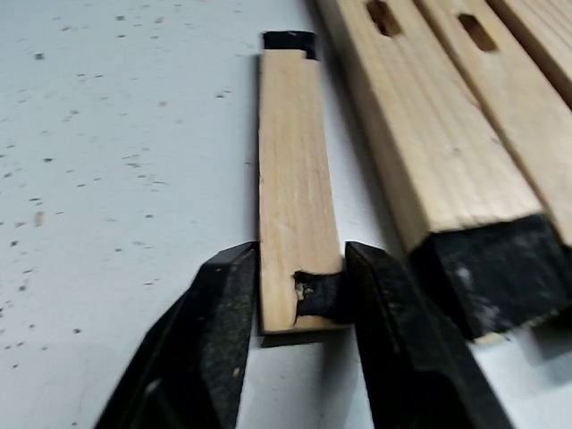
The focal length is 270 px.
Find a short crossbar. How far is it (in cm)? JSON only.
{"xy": [290, 171], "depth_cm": 10.3}
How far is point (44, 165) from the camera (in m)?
0.113
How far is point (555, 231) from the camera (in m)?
0.086
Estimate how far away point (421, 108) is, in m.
0.105
